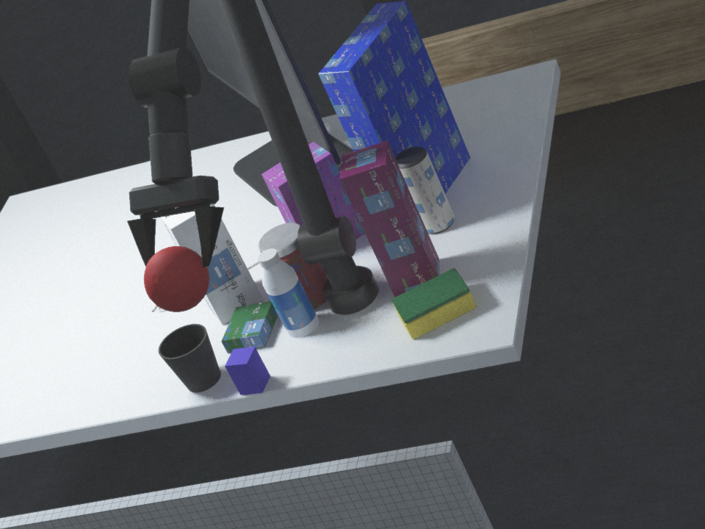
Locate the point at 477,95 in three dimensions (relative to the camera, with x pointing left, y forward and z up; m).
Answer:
(-0.216, 2.903, 0.290)

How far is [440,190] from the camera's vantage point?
257.5 cm

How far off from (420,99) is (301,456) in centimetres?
94.4

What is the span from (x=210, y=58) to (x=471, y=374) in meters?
0.804

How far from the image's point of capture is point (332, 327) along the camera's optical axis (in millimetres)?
2508

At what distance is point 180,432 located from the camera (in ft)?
11.534

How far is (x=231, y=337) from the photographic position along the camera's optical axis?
2540mm

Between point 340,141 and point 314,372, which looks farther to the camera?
point 340,141

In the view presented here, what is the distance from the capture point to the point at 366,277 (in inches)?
99.02

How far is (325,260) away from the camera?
8.131 ft

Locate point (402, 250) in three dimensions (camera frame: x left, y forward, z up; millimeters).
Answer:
(-72, 2459, 20)

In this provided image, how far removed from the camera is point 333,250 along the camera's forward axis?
245.6 centimetres

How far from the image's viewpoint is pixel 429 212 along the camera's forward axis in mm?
2577

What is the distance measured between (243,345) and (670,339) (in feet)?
3.204

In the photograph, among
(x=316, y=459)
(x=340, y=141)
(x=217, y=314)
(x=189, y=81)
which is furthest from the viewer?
(x=316, y=459)

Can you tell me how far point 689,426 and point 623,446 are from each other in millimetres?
121

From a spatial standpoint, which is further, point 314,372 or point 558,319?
point 558,319
